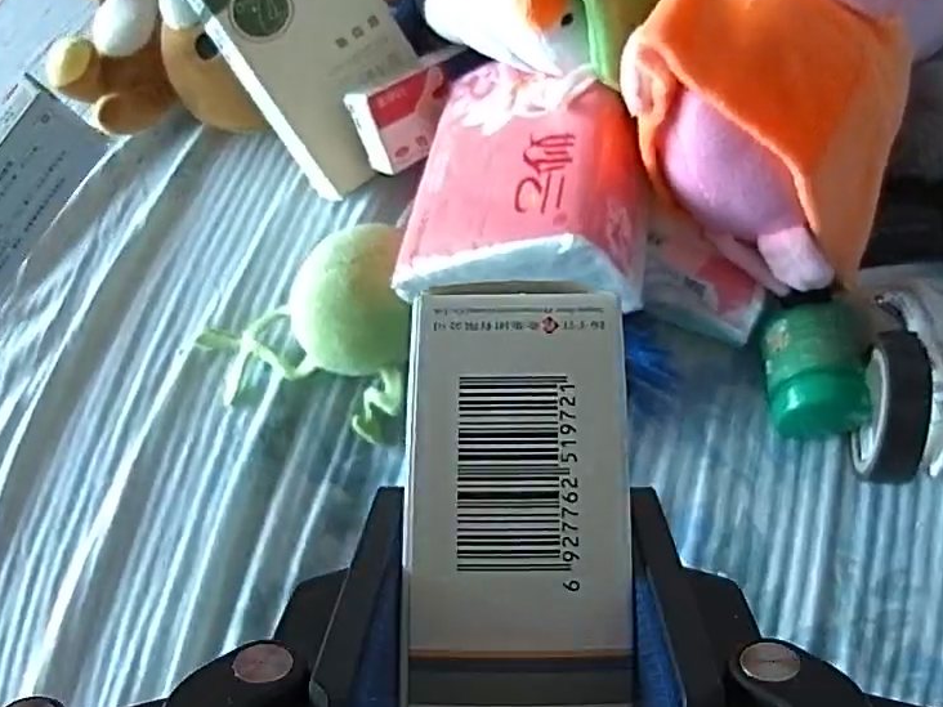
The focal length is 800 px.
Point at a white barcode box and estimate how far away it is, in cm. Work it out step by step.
Position in the image: (514, 502)
Endpoints: (405, 508), (628, 508)
Size in pixels = 628 - 405 = 223 px
Physical size ~ 2.9 cm
Depth = focal length * physical size / size in pixels = 800 * 2.9 / 223 = 10.4 cm
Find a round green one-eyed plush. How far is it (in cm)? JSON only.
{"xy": [349, 327], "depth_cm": 29.4}
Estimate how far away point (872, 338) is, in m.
0.28
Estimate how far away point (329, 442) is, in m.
0.31
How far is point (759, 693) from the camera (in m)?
0.07
